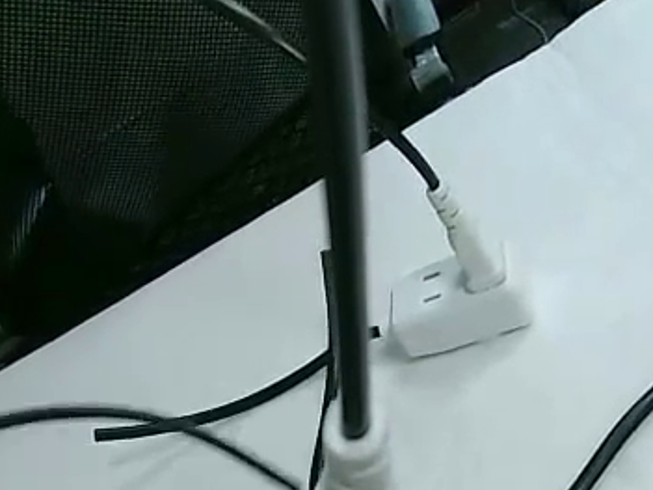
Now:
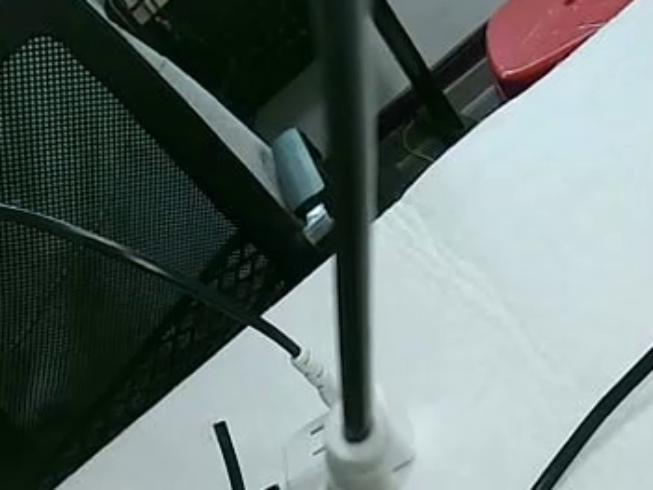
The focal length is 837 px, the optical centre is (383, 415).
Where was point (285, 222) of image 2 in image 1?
[393, 58]
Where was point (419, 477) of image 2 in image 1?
[536, 343]
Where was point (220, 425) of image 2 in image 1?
[324, 254]
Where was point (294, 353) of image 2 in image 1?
[432, 184]
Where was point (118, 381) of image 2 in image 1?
[194, 198]
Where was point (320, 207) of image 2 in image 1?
[431, 51]
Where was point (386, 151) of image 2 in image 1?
[491, 3]
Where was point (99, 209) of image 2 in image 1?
[205, 6]
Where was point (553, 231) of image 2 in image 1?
out of view
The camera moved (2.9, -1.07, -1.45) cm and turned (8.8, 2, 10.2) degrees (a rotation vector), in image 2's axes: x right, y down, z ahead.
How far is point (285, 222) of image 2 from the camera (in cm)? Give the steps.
Match in image 1: (393, 58)
Lens distortion: small
Corrected for the turn = (393, 58) rotated by (-8.8, -2, -10.2) degrees = (315, 207)
Disparity in x = 315 - 285 = 30 px
Pixels from centre = 315 - 383 = -68 px
Depth = (focal length * move right - pixels from centre * move ahead) / disparity = (837 * 2.9 - (-68) * (-1.45)) / 30 = (2427.3 - 98.6) / 30 = 2328.7 / 30 = 77.6 cm
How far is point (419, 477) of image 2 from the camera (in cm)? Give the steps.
Match in image 1: (536, 343)
Lens distortion: small
Corrected for the turn = (536, 343) rotated by (-8.8, -2, -10.2) degrees = (502, 448)
Disparity in x = 502 - 419 = 83 px
Pixels from centre = 502 - 383 = 119 px
Depth = (focal length * move right - pixels from centre * move ahead) / disparity = (837 * 2.9 - 119 * (-1.45)) / 83 = (2427.3 - (-172.55)) / 83 = 2599.85 / 83 = 31.3 cm
